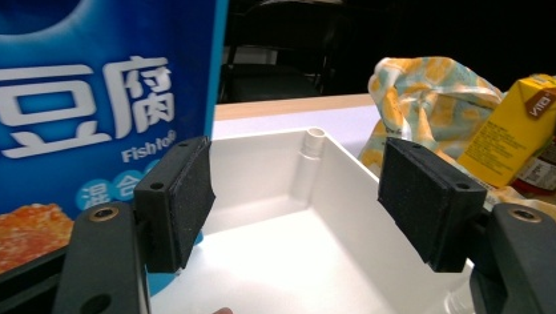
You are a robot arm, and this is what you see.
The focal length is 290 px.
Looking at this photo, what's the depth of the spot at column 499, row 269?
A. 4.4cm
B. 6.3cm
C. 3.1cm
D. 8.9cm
B
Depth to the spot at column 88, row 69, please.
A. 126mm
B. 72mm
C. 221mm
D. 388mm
A
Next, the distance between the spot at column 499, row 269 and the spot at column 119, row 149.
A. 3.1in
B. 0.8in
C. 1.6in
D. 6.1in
D
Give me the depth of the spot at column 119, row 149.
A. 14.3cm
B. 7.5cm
A
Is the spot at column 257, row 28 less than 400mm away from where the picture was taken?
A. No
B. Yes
A
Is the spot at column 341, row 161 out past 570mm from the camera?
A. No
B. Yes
A
